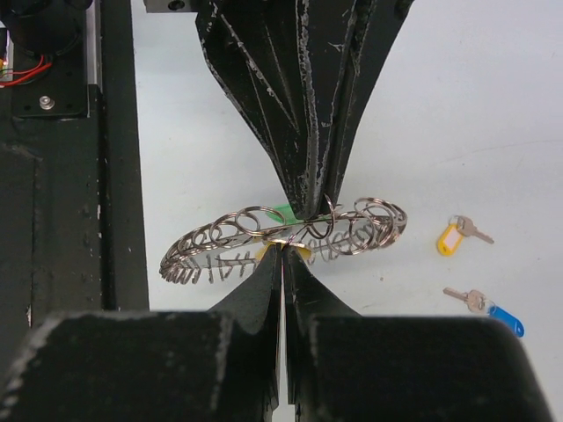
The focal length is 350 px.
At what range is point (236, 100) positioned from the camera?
0.454 feet

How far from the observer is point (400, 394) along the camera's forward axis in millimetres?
30

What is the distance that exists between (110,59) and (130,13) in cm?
7.0

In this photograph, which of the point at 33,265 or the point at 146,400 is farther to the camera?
the point at 33,265

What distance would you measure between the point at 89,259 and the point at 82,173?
0.092m

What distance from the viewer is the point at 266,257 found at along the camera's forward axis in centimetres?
12.6

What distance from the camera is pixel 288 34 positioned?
10.8 centimetres

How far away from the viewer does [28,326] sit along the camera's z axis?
1.025ft

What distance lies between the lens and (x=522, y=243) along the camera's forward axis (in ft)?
1.419

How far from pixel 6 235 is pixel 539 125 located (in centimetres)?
67.3

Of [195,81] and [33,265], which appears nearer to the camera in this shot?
[33,265]

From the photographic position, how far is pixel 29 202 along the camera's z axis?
0.340 m

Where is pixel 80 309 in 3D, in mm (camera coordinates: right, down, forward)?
(-195, 91, 323)

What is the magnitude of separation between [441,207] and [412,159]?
2.78 inches

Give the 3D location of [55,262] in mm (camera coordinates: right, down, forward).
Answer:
(-223, 48, 330)

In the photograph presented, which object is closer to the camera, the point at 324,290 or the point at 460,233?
the point at 324,290

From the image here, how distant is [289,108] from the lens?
0.395 feet
